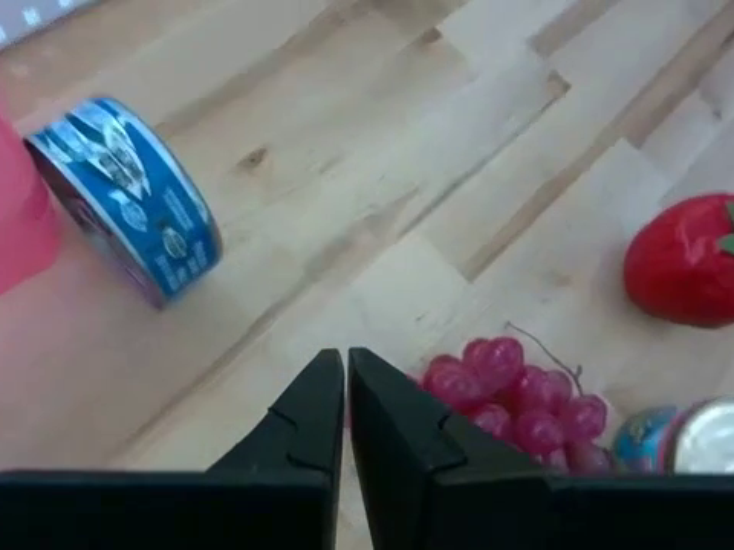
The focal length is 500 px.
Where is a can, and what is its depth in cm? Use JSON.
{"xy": [121, 184], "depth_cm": 16.5}
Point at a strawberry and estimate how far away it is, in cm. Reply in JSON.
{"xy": [705, 254], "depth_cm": 23.0}
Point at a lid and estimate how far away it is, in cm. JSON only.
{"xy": [730, 442], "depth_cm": 22.0}
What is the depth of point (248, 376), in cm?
23.5
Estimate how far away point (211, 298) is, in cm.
24.3
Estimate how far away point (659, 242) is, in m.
0.249
